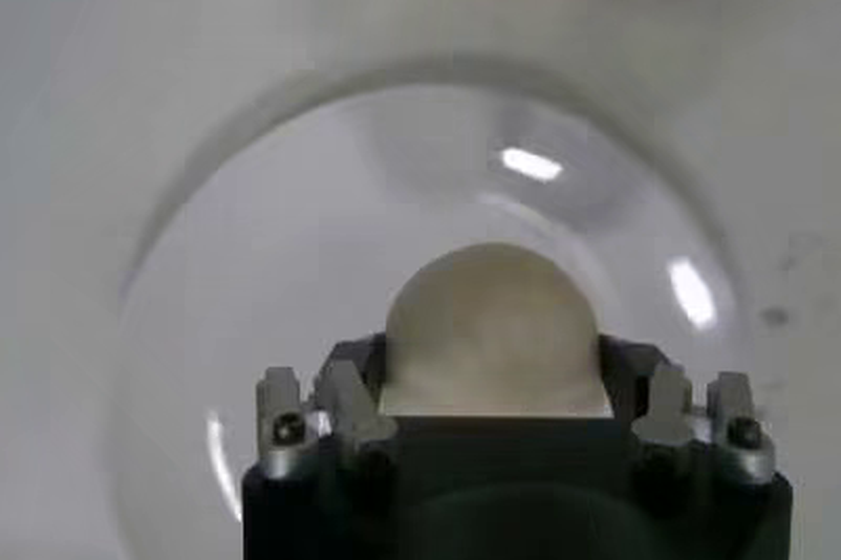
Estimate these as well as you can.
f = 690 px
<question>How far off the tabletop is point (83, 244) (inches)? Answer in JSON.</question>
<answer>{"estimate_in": 0}</answer>
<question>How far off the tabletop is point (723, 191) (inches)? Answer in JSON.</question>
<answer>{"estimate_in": 0}</answer>
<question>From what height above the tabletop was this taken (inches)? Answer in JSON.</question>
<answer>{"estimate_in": 14}</answer>
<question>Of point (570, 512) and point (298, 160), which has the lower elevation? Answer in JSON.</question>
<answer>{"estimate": "point (298, 160)"}</answer>
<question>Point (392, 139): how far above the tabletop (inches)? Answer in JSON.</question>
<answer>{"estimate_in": 1}</answer>
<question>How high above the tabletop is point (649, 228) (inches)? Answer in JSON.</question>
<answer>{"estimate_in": 1}</answer>
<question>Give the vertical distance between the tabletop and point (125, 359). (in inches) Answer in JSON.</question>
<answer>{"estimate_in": 1}</answer>
